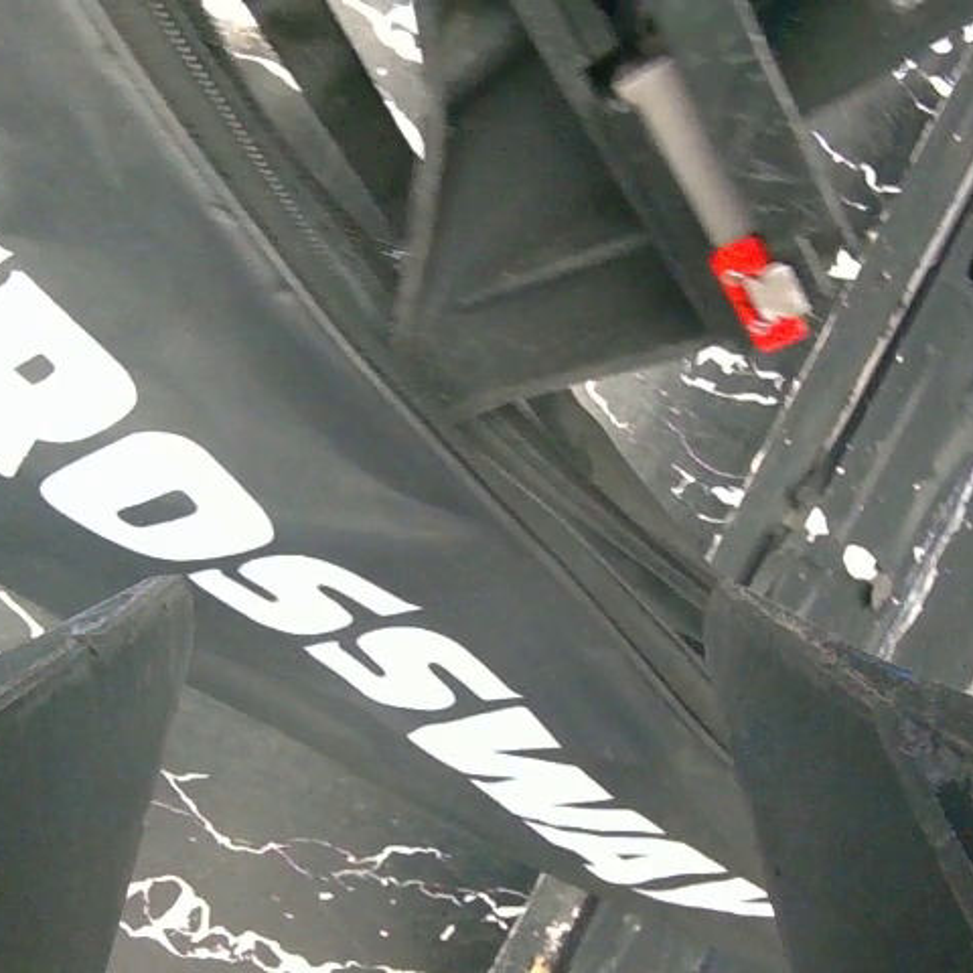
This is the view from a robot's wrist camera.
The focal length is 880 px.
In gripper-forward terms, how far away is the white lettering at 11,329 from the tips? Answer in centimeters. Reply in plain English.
8.3 cm or so.

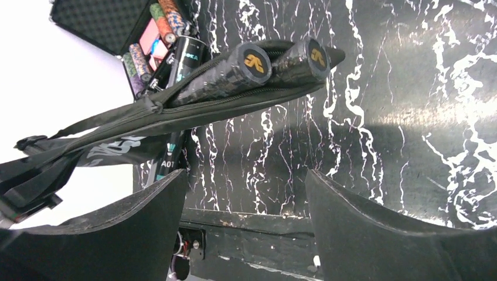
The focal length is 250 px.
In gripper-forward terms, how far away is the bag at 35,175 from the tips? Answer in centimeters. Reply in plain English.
9.5 cm or so.

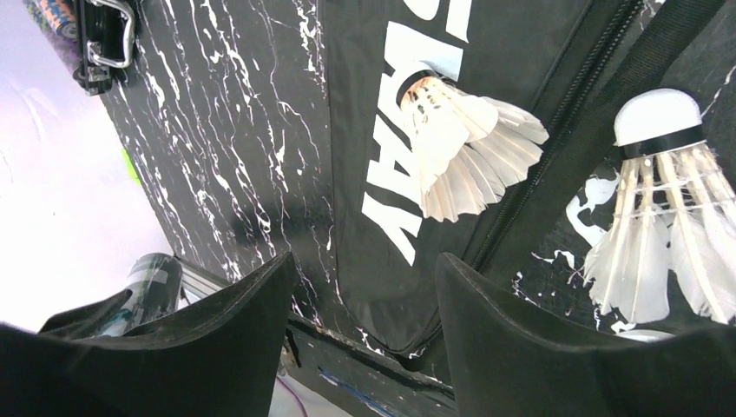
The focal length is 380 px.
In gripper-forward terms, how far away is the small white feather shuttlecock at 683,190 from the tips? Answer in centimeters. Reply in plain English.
0.9 cm or so.

